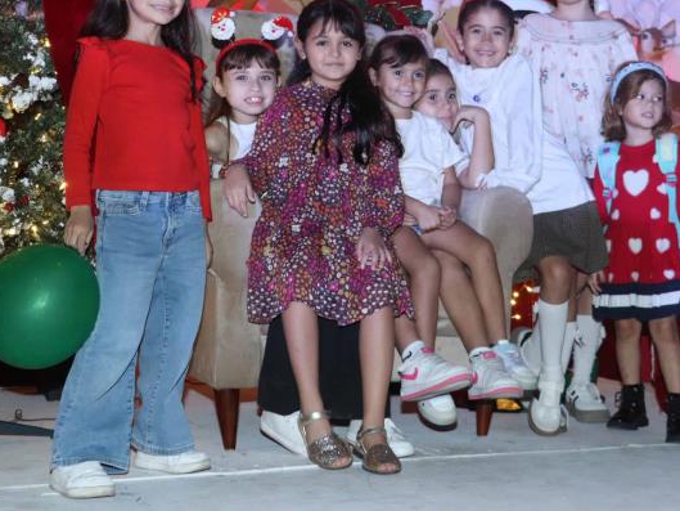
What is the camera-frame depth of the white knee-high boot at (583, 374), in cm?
416.8
